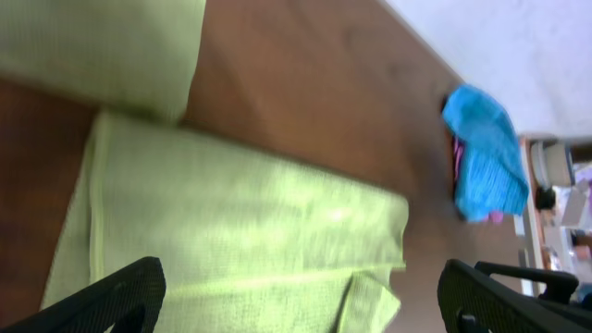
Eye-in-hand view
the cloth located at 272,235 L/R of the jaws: left
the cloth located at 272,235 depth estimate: 231 millimeters
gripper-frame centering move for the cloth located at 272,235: 19 millimeters to the left, 77 millimeters down
